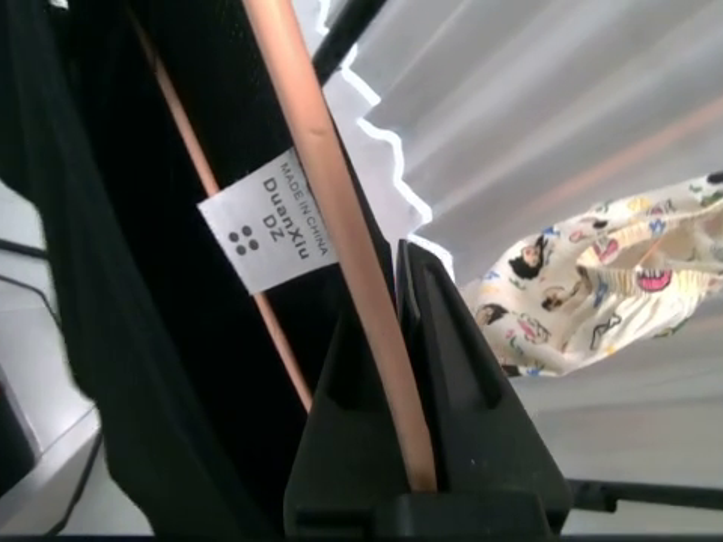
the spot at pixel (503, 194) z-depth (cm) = 125.0
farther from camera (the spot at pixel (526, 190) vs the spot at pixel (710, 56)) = spot at pixel (526, 190)
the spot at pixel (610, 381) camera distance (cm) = 116.2
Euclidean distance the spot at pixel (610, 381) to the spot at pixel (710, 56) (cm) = 70.5
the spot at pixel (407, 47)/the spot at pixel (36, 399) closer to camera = spot at pixel (36, 399)
